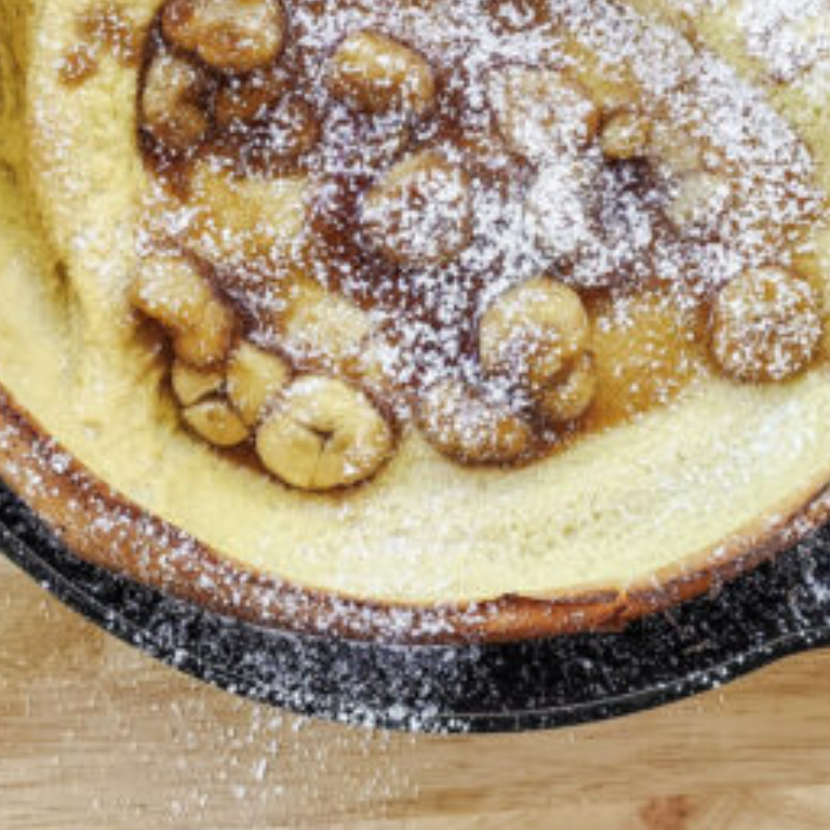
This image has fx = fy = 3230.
What would you say the width of the caramelized banana slice @ (539, 345) is in centimetres? Answer: 2.7 cm
What's the distance to the caramelized banana slice @ (539, 345) from the camera position in centimetres? Answer: 75.7 cm
the depth at the cast iron skillet @ (364, 675) in centimetres? Answer: 75.3 cm
What's the camera's distance to the dutch baby pancake @ (455, 47) in centimetres? Answer: 77.4 cm
